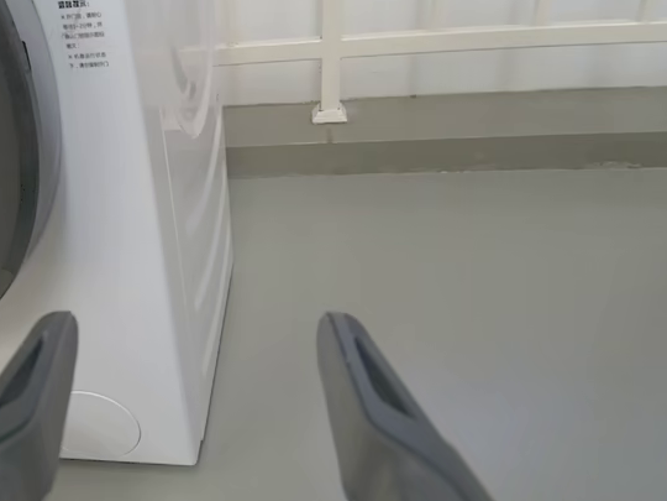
Prompt: Please identify which of point (117,201) and point (368,179) is nearest the camera.
Response: Point (117,201)

Prompt: Please identify which of point (599,495) and the white railing @ (500,29) is nearest the camera.
Response: Point (599,495)

Prompt: Please identify which of point (655,386) and point (166,255) is nearest the camera.
Response: Point (166,255)

Prompt: Please identify which of point (110,499) and point (446,57) is nearest the camera.
Response: Point (110,499)

